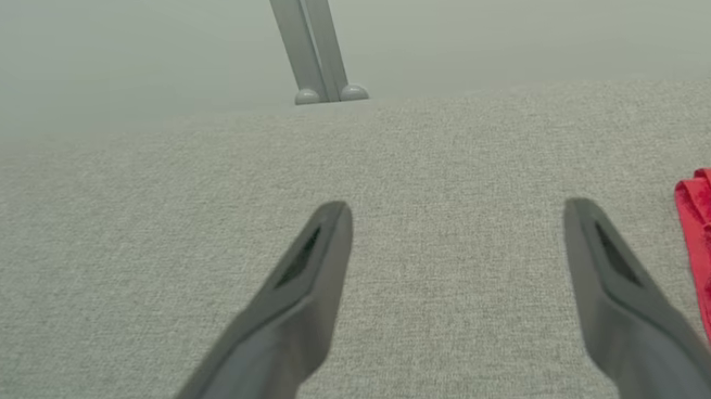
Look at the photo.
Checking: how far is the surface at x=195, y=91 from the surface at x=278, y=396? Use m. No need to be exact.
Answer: Around 0.83 m
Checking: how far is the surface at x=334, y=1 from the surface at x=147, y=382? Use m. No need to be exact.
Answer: Around 0.58 m
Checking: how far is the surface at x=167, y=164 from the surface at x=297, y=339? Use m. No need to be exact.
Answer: Around 0.37 m
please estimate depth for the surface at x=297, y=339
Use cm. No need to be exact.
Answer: Around 8 cm
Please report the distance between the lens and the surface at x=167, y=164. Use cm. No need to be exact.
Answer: Around 43 cm
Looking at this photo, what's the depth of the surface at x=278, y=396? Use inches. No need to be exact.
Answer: Around 3 in
